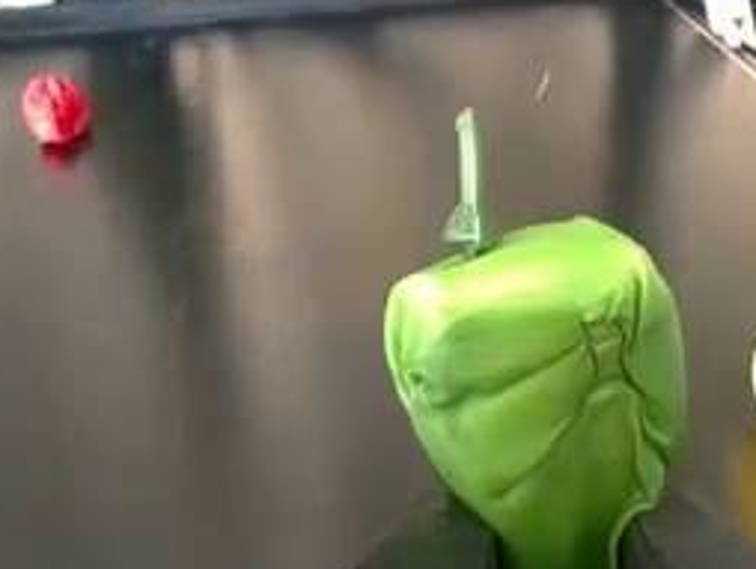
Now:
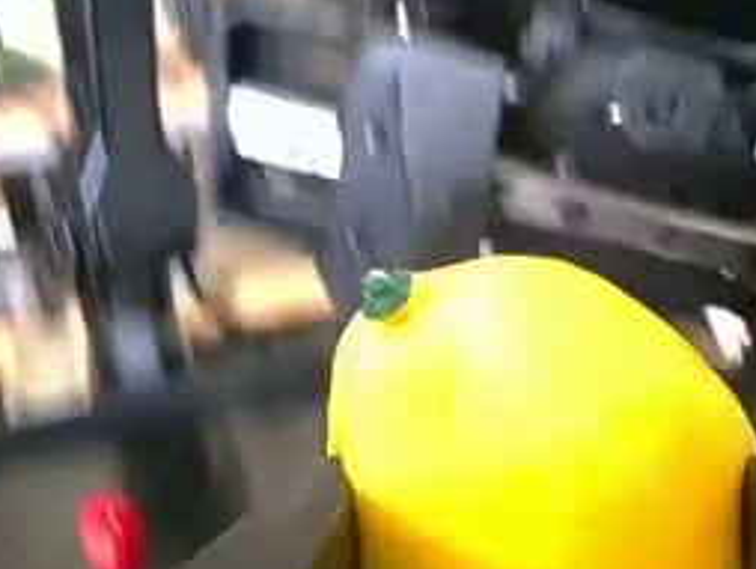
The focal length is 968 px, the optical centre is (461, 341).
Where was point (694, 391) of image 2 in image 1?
moved
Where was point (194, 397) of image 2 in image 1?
[165, 15]
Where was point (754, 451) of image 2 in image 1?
moved
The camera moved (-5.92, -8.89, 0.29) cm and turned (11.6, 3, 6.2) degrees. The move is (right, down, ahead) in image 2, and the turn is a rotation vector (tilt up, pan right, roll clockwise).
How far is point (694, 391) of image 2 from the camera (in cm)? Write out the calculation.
In image 1: it moved, so can't triangulate
Depth by eye ≈ 10.0 cm
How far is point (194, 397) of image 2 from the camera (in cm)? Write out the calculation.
In image 1: (165, 15)
Lens distortion: small
Without the rotation = (165, 15) rotated by (-11.6, -3, -6.2) degrees = (100, 253)
Disparity in y = 253 − 397 = -144 px
Pixels from centre = 253 − 341 = -88 px
Depth = (focal length × move down − pixels from centre × move ahead) ÷ disparity = (968 × (-8.89) − (-88) × 0.29) ÷ (-144) = (-8605.52 − (-25.52)) ÷ (-144) = -8580 ÷ (-144) = 59.6 cm
